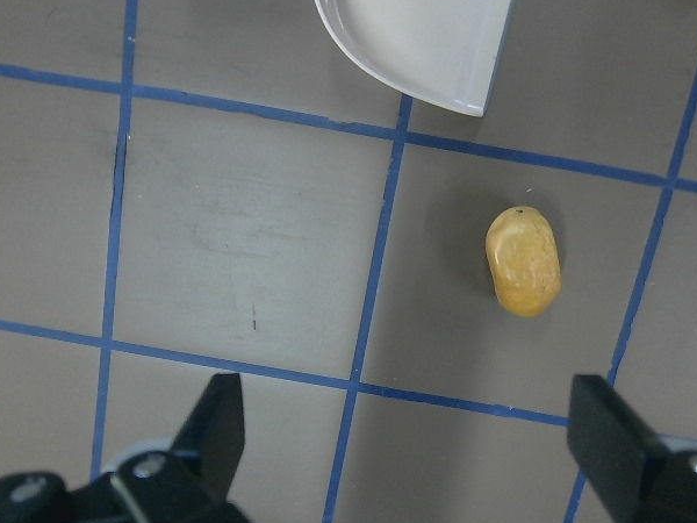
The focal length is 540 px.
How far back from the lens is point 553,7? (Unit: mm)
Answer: The estimated depth of point 553,7 from the camera is 450 mm.
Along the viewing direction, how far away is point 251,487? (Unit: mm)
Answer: The camera is separated from point 251,487 by 517 mm.
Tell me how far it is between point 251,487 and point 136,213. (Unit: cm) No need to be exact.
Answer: Point 251,487 and point 136,213 sit about 28 cm from each other.
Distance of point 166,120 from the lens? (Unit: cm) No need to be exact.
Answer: Measured from the camera, point 166,120 is 47 cm away.
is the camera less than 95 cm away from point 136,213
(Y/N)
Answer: Y
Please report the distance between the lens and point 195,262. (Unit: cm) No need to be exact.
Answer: The z-distance from the camera to point 195,262 is 49 cm.
